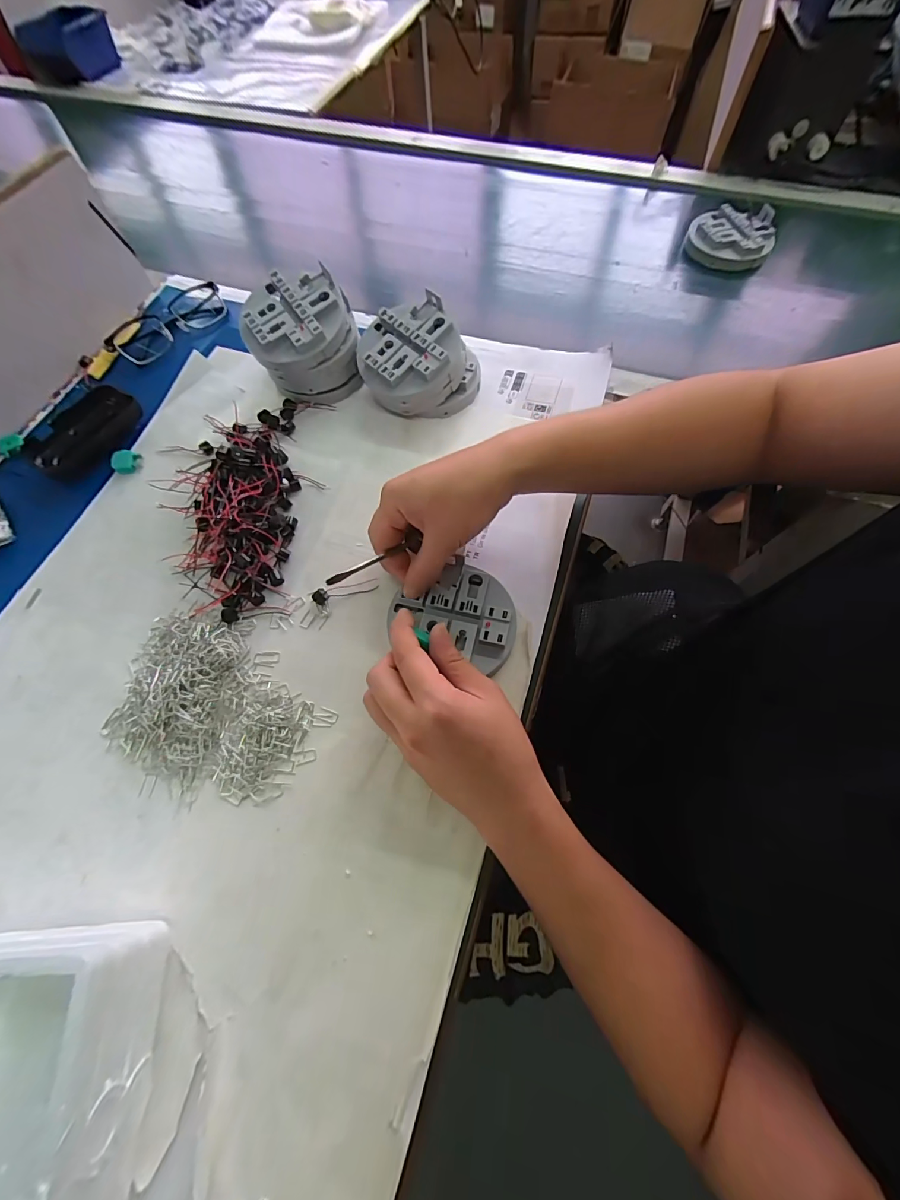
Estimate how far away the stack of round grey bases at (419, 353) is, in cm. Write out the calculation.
Endpoints: (383, 308), (449, 416)
True size ≈ 13.0 cm
Size in the image = √((449 - 383)² + (416 - 308)²) = 127 px
Focal length ≈ 420 px
Distance from the camera = focal length · true size / size in the image = 420 · 13.0 / 127 = 43.0 cm
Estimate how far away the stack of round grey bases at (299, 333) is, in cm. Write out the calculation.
Endpoints: (321, 264), (321, 404)
True size ≈ 14.5 cm
Size in the image = 404 - 264 = 140 px
Distance from the camera = focal length · true size / size in the image = 420 · 14.5 / 140 = 43.5 cm
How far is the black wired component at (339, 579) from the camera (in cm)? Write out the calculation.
Endpoints: (315, 604), (374, 585)
True size ≈ 5.4 cm
Size in the image = √((374 - 315)² + (604 - 585)²) = 62 px
Distance from the camera = focal length · true size / size in the image = 420 · 5.4 / 62 = 36.6 cm
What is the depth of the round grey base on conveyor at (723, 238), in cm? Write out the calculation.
Endpoints: (684, 239), (776, 239)
True size ≈ 11.9 cm
Size in the image = 776 - 684 = 92 px
Distance from the camera = focal length · true size / size in the image = 420 · 11.9 / 92 = 54.3 cm
